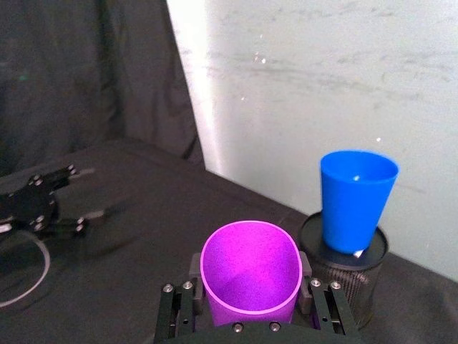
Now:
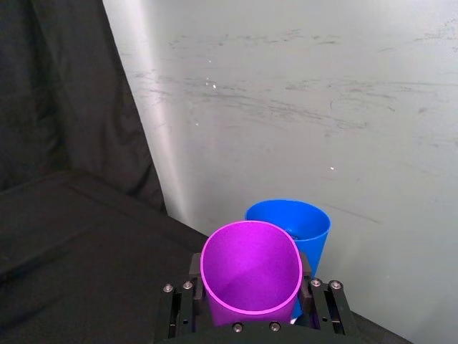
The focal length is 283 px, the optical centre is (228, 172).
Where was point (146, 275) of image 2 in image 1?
[210, 222]
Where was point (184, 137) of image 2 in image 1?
[229, 111]
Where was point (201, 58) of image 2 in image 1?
[252, 33]
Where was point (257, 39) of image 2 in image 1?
[312, 13]
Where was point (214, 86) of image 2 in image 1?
[263, 61]
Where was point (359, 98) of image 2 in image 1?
[413, 69]
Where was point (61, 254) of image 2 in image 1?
[133, 204]
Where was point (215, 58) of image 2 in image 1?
[267, 33]
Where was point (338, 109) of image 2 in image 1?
[390, 81]
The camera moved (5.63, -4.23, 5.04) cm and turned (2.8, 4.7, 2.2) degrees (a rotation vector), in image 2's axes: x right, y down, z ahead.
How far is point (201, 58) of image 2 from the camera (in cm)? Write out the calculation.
Match in image 1: (252, 33)
Lens distortion: small
With the camera's turn undone = (252, 33) rotated by (-2.8, -4.7, -2.2) degrees = (224, 50)
Disparity in x = 224 - 201 = 23 px
Pixels from centre = 224 - 228 = -4 px
Depth = (focal length · move right - pixels from centre · move ahead) / disparity = (283 · 5.63 - (-4) · 5.04) / 23 = (1593.29 - (-20.16)) / 23 = 1613.45 / 23 = 70.2 cm
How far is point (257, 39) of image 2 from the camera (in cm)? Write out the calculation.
Match in image 1: (312, 13)
Lens distortion: small
With the camera's turn undone = (312, 13) rotated by (-2.8, -4.7, -2.2) degrees = (280, 31)
Disparity in x = 280 - 257 = 23 px
Pixels from centre = 280 - 228 = 52 px
Depth = (focal length · move right - pixels from centre · move ahead) / disparity = (283 · 5.63 - 52 · 5.04) / 23 = (1593.29 - 262.08) / 23 = 1331.21 / 23 = 57.9 cm
